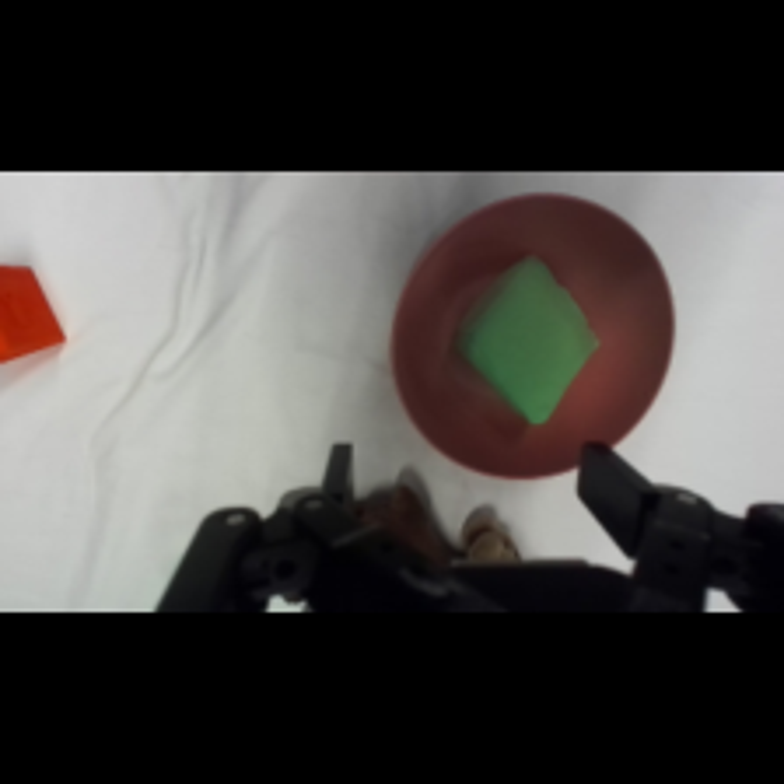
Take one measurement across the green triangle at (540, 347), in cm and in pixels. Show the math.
Real size ≈ 7.8 cm
Edge pixels: (491, 298), (573, 380)
Apparent size = √((573 - 491)² + (380 - 298)²) = 116 px
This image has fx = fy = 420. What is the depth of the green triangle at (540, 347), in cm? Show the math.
Distance from the camera = focal length · real size / apparent size = 420 · 7.8 / 116 = 28.2 cm
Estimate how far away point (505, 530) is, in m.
0.334
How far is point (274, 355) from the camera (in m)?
0.312
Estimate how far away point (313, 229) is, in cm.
29.5
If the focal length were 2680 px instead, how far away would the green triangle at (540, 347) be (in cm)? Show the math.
Distance from the camera = focal length · real size / apparent size = 2680 · 7.8 / 116 = 180.2 cm
